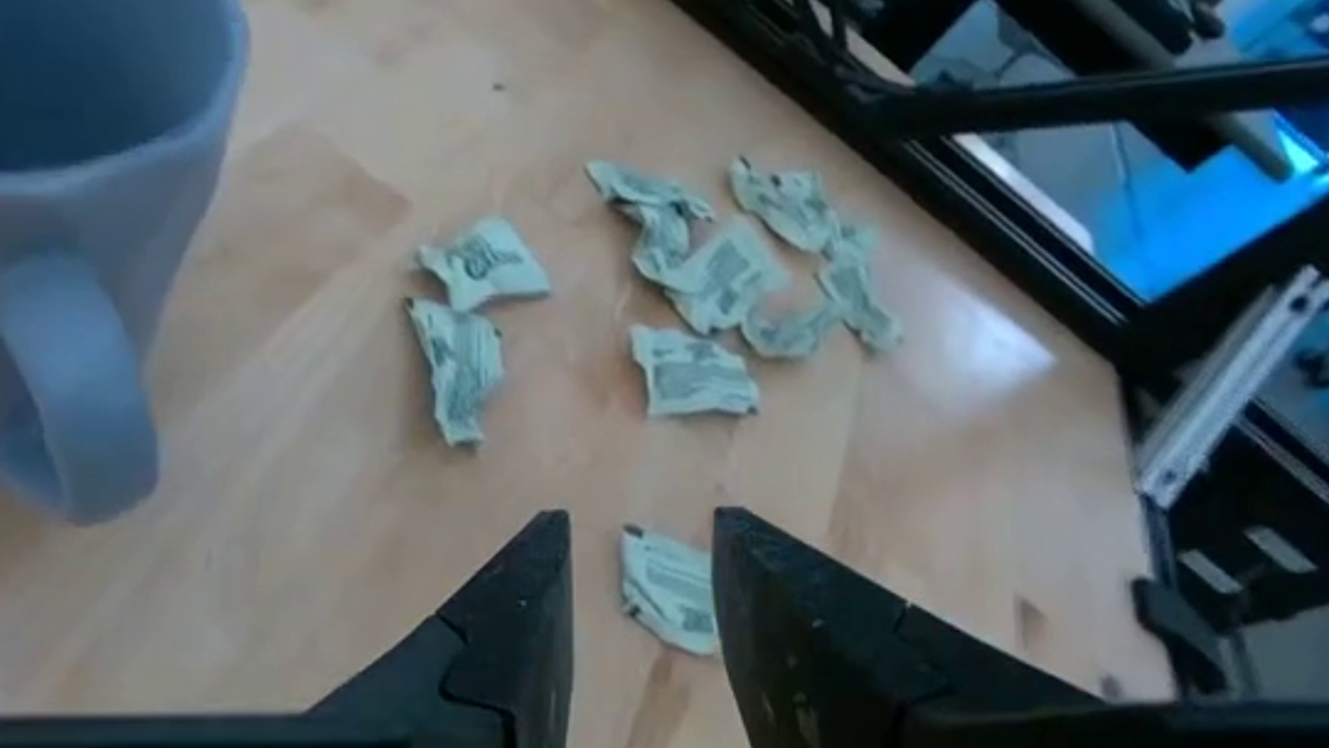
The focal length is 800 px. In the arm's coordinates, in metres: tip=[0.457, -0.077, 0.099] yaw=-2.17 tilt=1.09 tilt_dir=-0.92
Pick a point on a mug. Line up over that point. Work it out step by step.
Mug: at (6, 77)
Where the gripper would land: (377, 715)
Gap right in the image ~ -0.109 m
Gap up in the image ~ 0.092 m
Image right, in the arm's axes = (cos(yaw), sin(yaw)) = (cos(-2.17), sin(-2.17)) = (-0.564, -0.826)
Image up, in the arm's axes = (-sin(yaw), cos(yaw)) = (0.826, -0.564)
Move = gap right * image right + gap up * image up = -0.109 * (-0.564, -0.826) + 0.092 * (0.826, -0.564) = (0.137, 0.038) m
Target = tip + move = (0.457, -0.077) + (0.137, 0.038) = (0.594, -0.039) m
Distance to move = sqrt(0.137**2 + 0.038**2) = 0.142 m
Lined up before moving (within 0.02 m)? 0.142 >= 0.02, so no
